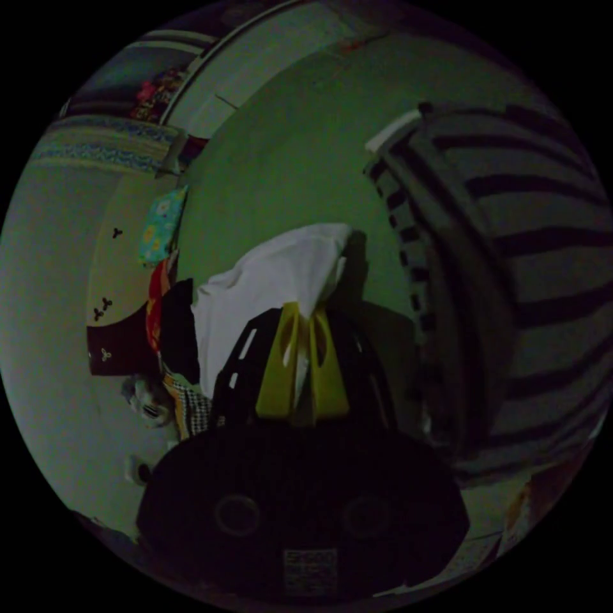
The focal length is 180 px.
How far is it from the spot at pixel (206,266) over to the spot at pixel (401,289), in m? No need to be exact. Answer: Close to 0.74m.
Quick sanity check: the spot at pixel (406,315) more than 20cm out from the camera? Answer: Yes
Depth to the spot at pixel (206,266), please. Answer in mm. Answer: Close to 684mm.
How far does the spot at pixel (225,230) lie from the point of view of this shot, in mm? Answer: The depth is 599mm.
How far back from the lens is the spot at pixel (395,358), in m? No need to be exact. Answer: It's 0.26m away.
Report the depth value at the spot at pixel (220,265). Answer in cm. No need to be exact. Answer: I'd say 60cm.
